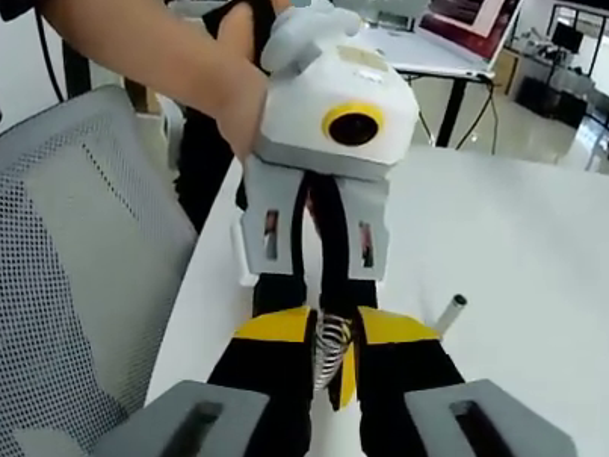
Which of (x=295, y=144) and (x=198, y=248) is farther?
(x=198, y=248)

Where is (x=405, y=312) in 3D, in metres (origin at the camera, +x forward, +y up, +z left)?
(0.285, -0.081, -0.093)

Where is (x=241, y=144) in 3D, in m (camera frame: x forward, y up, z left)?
(0.202, 0.054, 0.042)

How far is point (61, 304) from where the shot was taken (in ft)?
0.551

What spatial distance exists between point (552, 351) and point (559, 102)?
4.821m

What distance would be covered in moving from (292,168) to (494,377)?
25.0 cm

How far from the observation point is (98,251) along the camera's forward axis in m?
0.210

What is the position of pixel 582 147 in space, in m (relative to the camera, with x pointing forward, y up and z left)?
(2.777, 0.855, -3.454)

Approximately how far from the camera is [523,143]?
2.512 metres

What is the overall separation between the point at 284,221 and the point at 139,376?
18.7 cm

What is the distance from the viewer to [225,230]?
1.131 ft

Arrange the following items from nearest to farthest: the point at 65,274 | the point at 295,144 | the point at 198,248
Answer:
the point at 295,144 → the point at 65,274 → the point at 198,248

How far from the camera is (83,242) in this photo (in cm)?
19.7

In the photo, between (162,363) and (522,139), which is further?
(522,139)

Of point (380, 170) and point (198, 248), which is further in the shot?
point (198, 248)

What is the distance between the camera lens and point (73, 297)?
180 millimetres

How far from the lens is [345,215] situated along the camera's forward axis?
0.169m

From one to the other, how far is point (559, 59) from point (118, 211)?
17.495 feet

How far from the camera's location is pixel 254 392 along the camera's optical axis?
70 millimetres

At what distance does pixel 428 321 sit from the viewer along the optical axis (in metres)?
0.277

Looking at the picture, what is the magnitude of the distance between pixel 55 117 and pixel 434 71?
55.7 centimetres

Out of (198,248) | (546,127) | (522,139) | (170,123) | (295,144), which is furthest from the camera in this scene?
(546,127)
